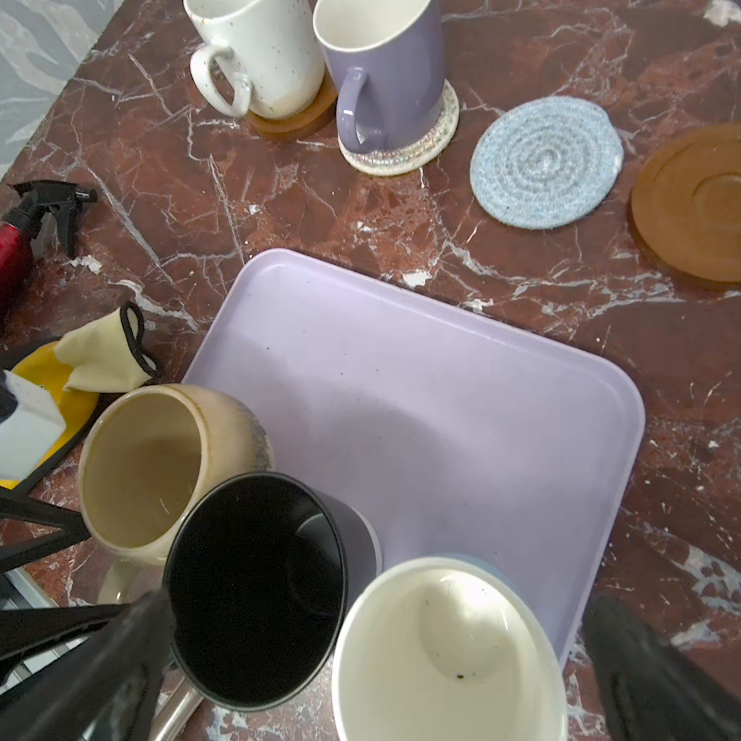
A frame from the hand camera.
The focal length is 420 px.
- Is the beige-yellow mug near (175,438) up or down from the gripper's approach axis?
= down
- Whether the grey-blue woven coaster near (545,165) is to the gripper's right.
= yep
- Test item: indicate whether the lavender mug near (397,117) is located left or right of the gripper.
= right
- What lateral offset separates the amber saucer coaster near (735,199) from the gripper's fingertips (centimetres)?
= 23.5 right
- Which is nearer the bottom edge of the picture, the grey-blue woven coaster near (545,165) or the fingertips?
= the fingertips
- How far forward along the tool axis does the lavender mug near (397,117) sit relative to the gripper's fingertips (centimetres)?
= 30.4
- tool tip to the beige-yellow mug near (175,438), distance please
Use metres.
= 0.216
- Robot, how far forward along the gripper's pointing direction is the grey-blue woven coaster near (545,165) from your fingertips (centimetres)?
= 27.7
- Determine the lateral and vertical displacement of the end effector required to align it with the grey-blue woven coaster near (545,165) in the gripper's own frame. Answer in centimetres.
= 13.3 right; 7.7 up
